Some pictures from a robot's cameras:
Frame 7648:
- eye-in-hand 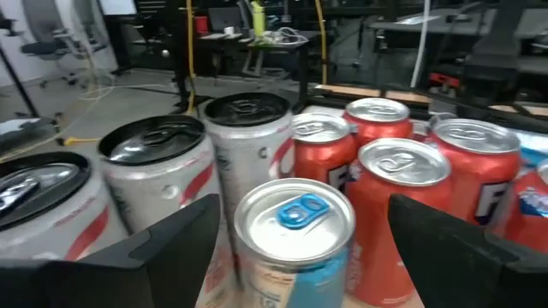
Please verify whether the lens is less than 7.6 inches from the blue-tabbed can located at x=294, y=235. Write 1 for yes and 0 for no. 1
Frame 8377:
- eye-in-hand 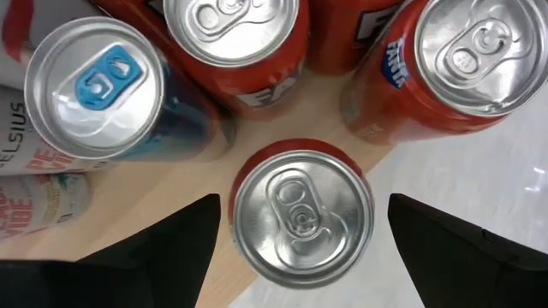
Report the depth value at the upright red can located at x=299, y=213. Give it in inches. 3.8 inches.
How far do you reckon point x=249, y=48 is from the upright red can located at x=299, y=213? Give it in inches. 2.6 inches.
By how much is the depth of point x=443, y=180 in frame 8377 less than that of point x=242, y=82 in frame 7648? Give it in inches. 126.8 inches.
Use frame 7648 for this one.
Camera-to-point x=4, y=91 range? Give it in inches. 122.6 inches.
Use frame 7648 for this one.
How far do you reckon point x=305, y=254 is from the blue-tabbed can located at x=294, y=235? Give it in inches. 0.4 inches.
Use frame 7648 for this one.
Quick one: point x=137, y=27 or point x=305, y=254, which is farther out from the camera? Point x=137, y=27.
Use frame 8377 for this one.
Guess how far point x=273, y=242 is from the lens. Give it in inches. 3.8 inches.
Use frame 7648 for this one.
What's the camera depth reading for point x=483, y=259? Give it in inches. 2.5 inches.
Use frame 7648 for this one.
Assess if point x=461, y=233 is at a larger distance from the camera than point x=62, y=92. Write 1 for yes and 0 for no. 0
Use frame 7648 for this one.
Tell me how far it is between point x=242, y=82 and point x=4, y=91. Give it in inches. 105.8 inches.
